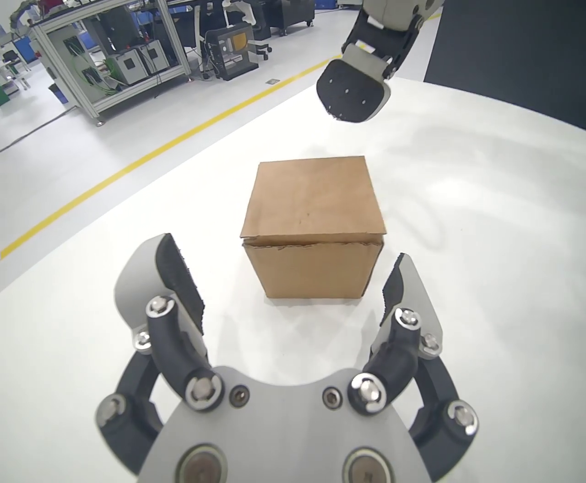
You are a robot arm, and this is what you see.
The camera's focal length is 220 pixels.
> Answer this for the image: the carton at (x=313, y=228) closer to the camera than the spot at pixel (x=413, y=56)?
Yep.
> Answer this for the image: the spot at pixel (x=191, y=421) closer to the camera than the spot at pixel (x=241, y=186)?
Yep.
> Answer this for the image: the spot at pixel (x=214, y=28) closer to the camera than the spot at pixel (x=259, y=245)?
Nope.
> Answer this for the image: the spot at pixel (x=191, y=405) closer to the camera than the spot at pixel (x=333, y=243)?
Yep.
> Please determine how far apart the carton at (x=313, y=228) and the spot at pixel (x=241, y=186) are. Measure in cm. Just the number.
19.0
